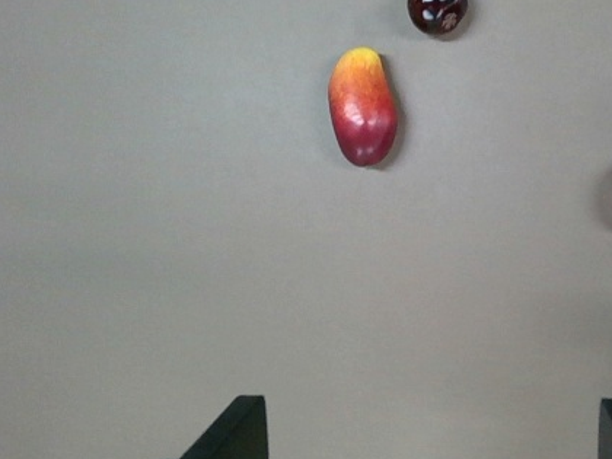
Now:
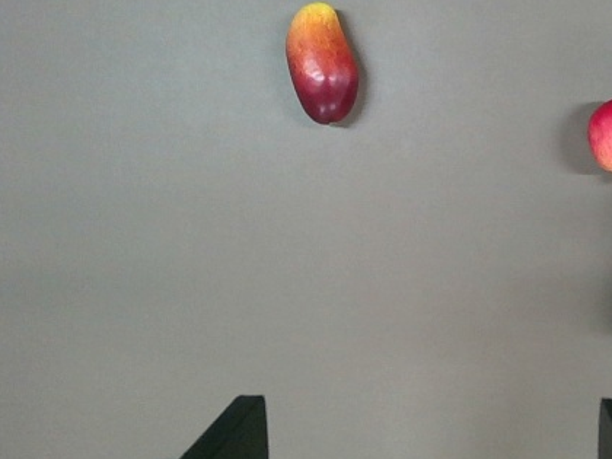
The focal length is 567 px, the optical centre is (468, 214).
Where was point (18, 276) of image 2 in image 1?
[53, 293]
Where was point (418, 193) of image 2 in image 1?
[449, 240]
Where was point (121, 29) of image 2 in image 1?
[172, 62]
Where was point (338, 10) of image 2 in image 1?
[382, 55]
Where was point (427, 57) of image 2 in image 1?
[467, 105]
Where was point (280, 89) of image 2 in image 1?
[319, 128]
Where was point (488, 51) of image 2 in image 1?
[529, 103]
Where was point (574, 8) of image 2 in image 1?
out of view
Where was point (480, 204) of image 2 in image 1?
[510, 256]
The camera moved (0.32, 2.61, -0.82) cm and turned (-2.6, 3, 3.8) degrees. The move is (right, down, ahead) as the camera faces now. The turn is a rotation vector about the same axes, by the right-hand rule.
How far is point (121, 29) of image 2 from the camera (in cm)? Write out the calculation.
Match in image 1: (172, 62)
Lens distortion: small
Without the rotation = (172, 62) rotated by (2.6, -3, -3.8) degrees = (118, 51)
Parallax in y = 51 - 29 = 22 px
Pixels from centre = 51 - 214 = -163 px
Depth = (focal length × move down - pixels from centre × move ahead) / parallax = (567 × 2.61 - (-163) × (-0.82)) / 22 = (1479.87 - 133.66) / 22 = 1346.21 / 22 = 61.2 cm
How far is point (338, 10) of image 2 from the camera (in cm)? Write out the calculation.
Match in image 1: (382, 55)
Lens distortion: small
Without the rotation = (382, 55) rotated by (2.6, -3, -3.8) degrees = (338, 32)
Parallax in y = 32 - 10 = 22 px
Pixels from centre = 32 - 214 = -182 px
Depth = (focal length × move down - pixels from centre × move ahead) / parallax = (567 × 2.61 - (-182) × (-0.82)) / 22 = (1479.87 - 149.24) / 22 = 1330.63 / 22 = 60.5 cm
